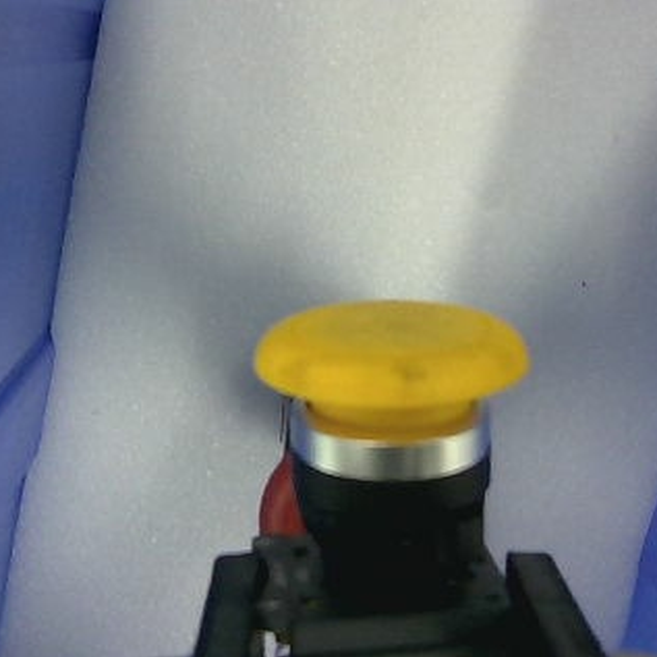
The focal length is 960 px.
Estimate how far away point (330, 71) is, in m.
0.24
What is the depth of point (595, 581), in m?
0.27
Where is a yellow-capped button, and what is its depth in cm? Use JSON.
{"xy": [396, 372], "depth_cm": 15.0}
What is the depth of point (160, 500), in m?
0.26
